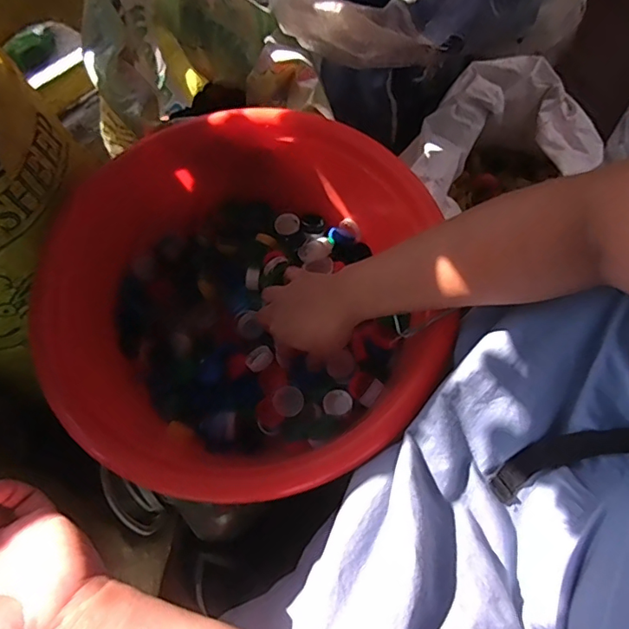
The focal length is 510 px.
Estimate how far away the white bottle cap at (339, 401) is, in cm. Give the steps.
Endpoints: (322, 403), (353, 403)
Actual span ≈ 3.2 cm
Span in the image = 353 - 322 = 31 px
Distance = focal length · actual span / span in the image = 510 · 3.2 / 31 = 52.6 cm
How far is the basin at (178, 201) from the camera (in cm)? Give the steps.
Endpoints: (30, 310), (458, 313)
Actual span ≈ 44.3 cm
Span in the image = √((458 - 30)² + (313 - 310)²) = 428 px
Distance = focal length · actual span / span in the image = 510 · 44.3 / 428 = 52.8 cm
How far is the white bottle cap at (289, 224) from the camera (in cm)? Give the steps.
Endpoints: (274, 224), (300, 224)
Actual span ≈ 3.2 cm
Span in the image = 300 - 274 = 26 px
Distance = focal length · actual span / span in the image = 510 · 3.2 / 26 = 62.8 cm
